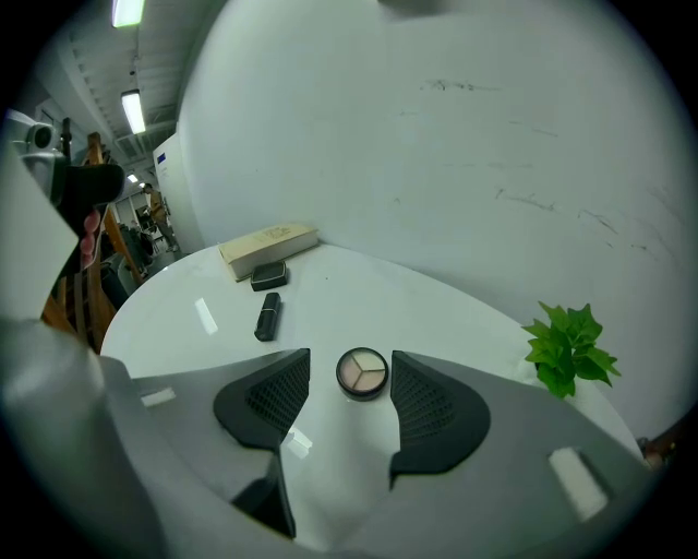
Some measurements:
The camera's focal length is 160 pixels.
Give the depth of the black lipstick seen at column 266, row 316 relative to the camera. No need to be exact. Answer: 197 millimetres.
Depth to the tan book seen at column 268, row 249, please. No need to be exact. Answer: 325 millimetres.
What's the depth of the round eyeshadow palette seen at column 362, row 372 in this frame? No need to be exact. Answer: 141 millimetres.
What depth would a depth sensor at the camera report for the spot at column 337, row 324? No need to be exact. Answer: 209 millimetres.
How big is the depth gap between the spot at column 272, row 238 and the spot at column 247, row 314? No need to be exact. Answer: 133 millimetres.
